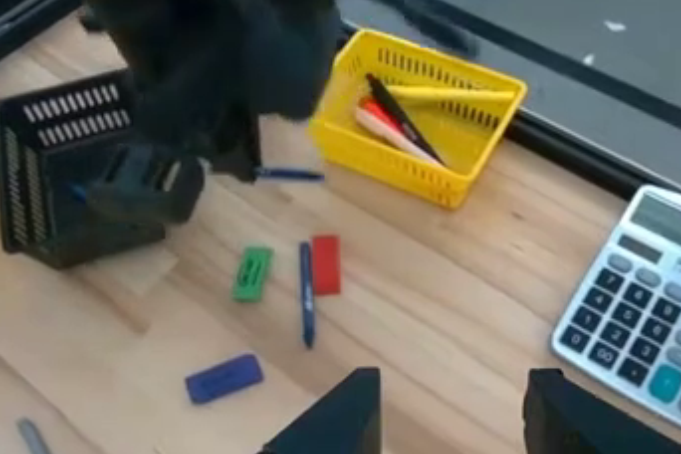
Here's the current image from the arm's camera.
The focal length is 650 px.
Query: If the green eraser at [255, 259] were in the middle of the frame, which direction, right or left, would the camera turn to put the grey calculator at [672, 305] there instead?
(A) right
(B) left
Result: A
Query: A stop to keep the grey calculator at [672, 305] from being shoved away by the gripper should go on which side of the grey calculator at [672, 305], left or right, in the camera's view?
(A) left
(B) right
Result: B
